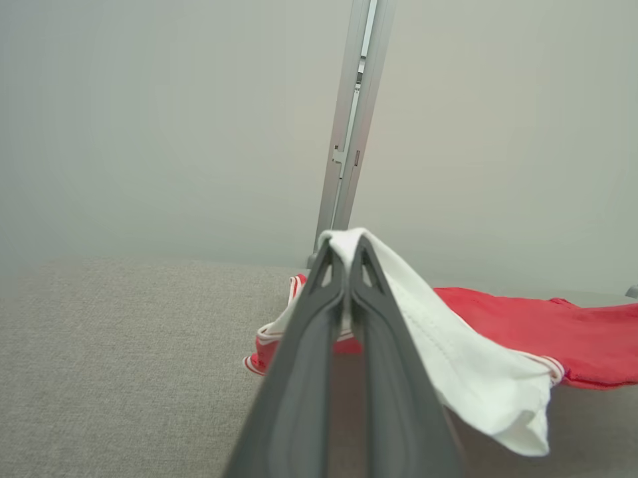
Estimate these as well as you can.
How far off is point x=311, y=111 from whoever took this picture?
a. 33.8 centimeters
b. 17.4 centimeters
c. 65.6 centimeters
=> c
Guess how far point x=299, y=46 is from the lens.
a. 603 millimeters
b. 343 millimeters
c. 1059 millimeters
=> a
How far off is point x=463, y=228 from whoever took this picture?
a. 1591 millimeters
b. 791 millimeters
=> b
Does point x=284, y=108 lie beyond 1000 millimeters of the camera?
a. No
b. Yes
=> a
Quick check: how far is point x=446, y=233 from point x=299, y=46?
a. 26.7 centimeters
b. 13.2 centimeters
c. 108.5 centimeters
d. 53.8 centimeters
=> d
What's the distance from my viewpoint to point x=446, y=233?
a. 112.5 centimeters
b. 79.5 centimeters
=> b
